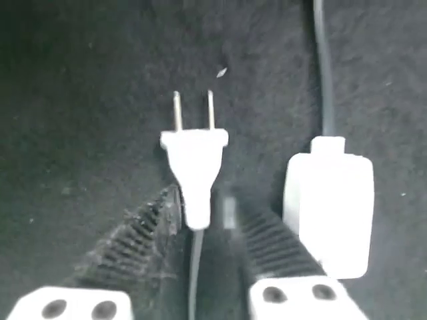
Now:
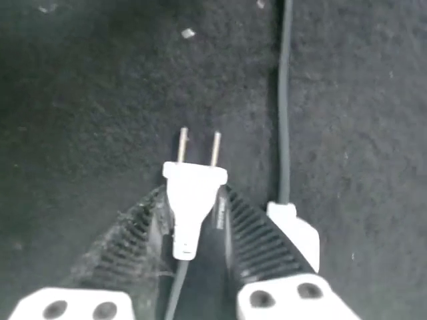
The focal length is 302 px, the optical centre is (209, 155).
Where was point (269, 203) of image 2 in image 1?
[313, 140]
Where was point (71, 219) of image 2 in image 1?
[113, 165]
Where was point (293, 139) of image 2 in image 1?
[335, 65]
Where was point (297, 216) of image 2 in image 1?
[345, 152]
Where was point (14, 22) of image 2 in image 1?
out of view
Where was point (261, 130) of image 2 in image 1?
[300, 57]
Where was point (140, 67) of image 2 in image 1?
out of view
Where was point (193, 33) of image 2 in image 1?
out of view
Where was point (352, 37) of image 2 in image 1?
out of view
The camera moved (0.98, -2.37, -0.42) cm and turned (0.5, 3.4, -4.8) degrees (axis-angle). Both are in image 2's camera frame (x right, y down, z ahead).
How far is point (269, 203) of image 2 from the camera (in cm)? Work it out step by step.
In image 1: (313, 140)
Lens distortion: small
Corrected for the turn = (313, 140) rotated by (-0.5, -3.4, 4.8) degrees = (294, 151)
Disparity in y = 151 - 203 = -52 px
Pixels from centre = 151 - 155 = -4 px
Depth = (focal length × move down - pixels from centre × move ahead) / disparity = (302 × (-2.37) - (-4) × (-0.42)) / (-52) = (-715.74 - 1.68) / (-52) = -717.42 / (-52) = 13.8 cm
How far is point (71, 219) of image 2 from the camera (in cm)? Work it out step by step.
In image 1: (113, 165)
Lens distortion: small
Corrected for the turn = (113, 165) rotated by (-0.5, -3.4, 4.8) degrees = (92, 159)
Disparity in y = 159 - 219 = -60 px
Pixels from centre = 159 - 155 = 4 px
Depth = (focal length × move down - pixels from centre × move ahead) / disparity = (302 × (-2.37) - 4 × (-0.42)) / (-60) = (-715.74 - (-1.68)) / (-60) = -714.06 / (-60) = 11.9 cm
